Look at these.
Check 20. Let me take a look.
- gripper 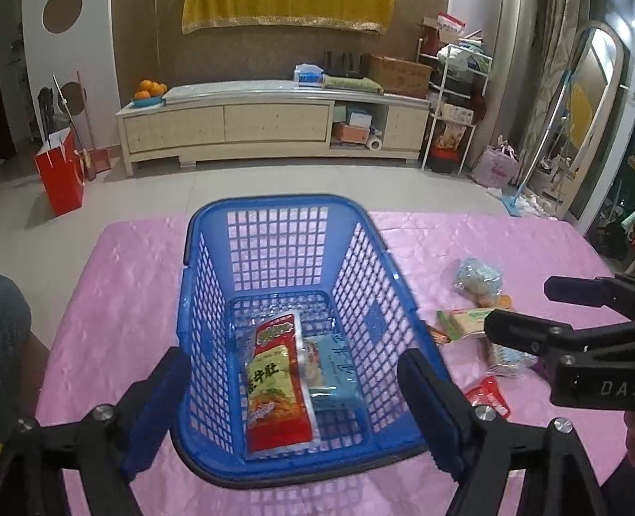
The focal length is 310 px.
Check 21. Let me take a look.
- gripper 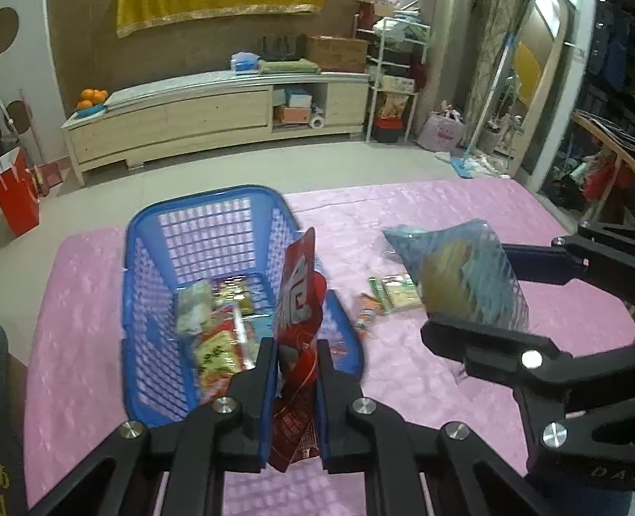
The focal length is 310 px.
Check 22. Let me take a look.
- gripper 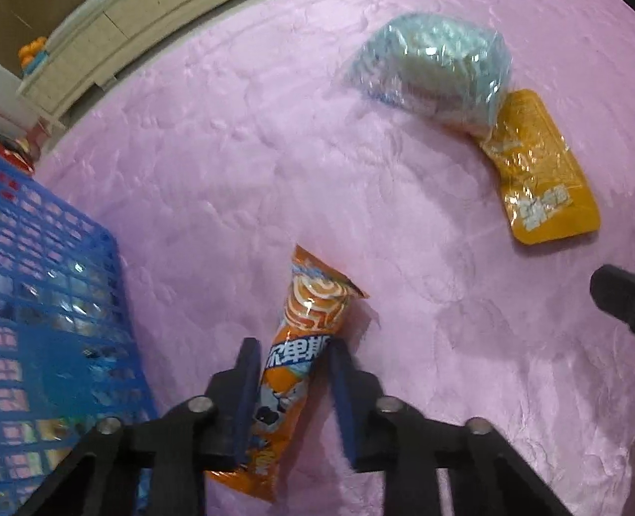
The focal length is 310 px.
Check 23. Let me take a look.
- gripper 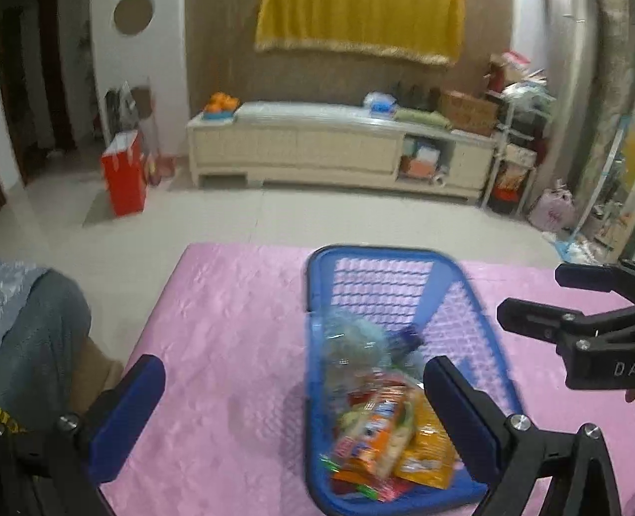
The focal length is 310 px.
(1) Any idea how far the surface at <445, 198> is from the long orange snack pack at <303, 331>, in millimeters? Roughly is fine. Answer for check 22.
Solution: 91
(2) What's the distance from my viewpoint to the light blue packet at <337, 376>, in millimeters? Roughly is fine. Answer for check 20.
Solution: 269
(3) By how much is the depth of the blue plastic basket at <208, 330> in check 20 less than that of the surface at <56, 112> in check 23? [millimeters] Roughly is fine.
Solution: 1742
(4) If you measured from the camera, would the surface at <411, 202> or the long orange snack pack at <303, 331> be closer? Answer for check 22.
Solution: long orange snack pack at <303, 331>
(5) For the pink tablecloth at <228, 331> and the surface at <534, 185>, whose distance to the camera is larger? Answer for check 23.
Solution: surface at <534, 185>
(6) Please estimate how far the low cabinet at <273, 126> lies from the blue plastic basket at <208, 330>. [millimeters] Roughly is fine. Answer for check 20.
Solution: 1408
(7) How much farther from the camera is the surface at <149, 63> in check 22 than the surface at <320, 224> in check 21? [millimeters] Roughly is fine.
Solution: 440
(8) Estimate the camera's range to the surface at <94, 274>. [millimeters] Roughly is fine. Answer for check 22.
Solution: 138
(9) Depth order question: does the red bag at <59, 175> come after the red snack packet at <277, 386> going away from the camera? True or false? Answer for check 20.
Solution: True.
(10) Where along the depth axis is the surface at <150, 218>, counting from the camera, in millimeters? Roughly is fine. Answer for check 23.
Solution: 1336
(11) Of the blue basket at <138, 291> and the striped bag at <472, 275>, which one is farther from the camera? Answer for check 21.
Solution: blue basket
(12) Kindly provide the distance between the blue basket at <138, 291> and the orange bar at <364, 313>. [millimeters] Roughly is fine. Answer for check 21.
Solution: 252
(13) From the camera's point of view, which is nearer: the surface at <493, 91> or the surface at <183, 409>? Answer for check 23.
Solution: surface at <183, 409>
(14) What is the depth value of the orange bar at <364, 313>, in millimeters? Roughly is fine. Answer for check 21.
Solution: 358
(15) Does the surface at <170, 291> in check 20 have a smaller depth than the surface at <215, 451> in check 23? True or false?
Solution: False.
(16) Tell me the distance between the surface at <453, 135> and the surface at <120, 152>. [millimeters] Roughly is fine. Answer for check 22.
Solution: 238
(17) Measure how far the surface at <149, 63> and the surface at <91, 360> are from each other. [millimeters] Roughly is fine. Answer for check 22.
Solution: 1349
